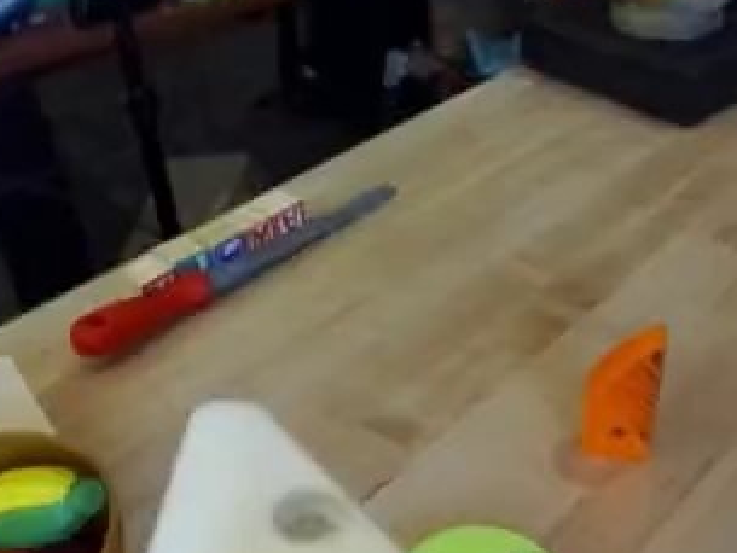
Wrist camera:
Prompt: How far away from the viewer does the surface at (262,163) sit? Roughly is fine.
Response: 262 cm

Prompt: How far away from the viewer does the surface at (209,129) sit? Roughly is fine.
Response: 284 cm

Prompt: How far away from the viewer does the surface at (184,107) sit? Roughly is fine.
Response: 298 cm

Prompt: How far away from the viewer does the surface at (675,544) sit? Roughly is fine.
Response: 45 cm

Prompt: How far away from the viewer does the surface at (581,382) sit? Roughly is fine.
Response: 56 cm

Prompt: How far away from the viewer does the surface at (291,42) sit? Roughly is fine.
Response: 297 cm

